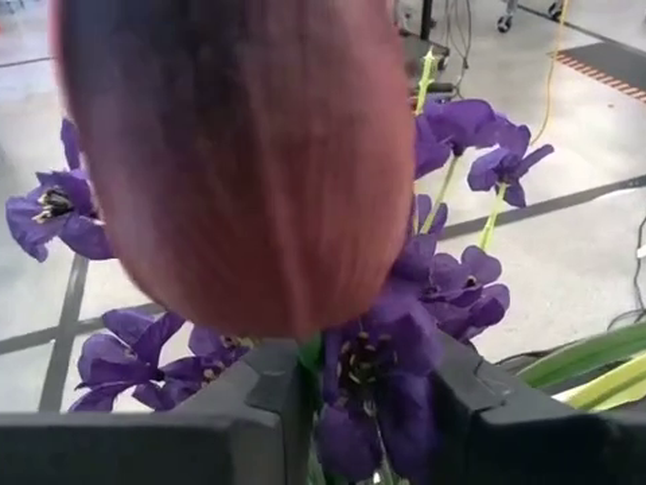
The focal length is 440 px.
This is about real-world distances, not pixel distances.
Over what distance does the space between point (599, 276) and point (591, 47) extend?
2364 mm

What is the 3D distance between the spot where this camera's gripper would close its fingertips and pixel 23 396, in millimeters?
1697

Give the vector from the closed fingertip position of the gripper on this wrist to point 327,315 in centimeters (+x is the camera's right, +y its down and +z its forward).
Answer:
(-0.6, -0.7, -3.4)

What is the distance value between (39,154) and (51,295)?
1.35 metres

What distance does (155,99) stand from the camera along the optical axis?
0.06 m

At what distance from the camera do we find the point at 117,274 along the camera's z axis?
5.856 feet

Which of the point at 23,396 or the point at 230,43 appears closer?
the point at 230,43

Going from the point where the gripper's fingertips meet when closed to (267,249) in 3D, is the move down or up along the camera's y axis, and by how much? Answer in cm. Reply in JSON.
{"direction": "up", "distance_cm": 1.9}

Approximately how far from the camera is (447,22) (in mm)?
3611

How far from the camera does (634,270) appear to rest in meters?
1.65

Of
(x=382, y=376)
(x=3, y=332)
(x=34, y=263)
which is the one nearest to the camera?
(x=382, y=376)

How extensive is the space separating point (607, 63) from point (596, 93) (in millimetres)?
475

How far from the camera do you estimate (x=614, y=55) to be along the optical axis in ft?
10.04

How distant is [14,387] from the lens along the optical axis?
4.662ft

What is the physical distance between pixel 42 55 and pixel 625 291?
15.567 ft

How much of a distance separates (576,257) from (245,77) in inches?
76.16

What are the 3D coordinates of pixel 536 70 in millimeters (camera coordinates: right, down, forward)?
(1448, -1168, 3005)

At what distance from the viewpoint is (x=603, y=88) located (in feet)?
8.96

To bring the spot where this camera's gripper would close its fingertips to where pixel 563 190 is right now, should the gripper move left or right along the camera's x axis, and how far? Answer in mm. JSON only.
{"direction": "right", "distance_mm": 1097}

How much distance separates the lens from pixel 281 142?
64 millimetres

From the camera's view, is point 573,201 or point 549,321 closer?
point 549,321

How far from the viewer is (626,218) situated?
1.85m

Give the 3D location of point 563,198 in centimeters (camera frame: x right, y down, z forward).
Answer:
(107.8, -19.7, 198.7)

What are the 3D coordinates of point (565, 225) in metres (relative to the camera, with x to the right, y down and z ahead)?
(1.020, -0.071, 1.858)

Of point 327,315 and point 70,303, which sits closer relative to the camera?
point 327,315

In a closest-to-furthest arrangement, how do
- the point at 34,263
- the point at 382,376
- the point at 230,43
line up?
the point at 230,43 < the point at 382,376 < the point at 34,263
